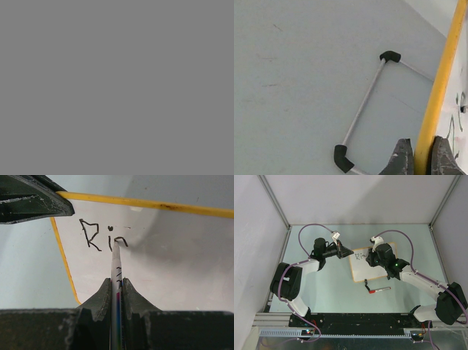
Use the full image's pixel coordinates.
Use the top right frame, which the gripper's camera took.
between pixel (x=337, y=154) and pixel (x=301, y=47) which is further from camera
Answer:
Pixel (x=301, y=47).
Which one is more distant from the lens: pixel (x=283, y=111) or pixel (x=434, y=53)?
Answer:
Pixel (x=434, y=53).
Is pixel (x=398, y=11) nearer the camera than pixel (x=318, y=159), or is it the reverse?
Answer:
Pixel (x=318, y=159).
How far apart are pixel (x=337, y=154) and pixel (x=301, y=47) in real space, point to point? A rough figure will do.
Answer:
12 centimeters.
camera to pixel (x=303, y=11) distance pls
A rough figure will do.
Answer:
39 centimeters.
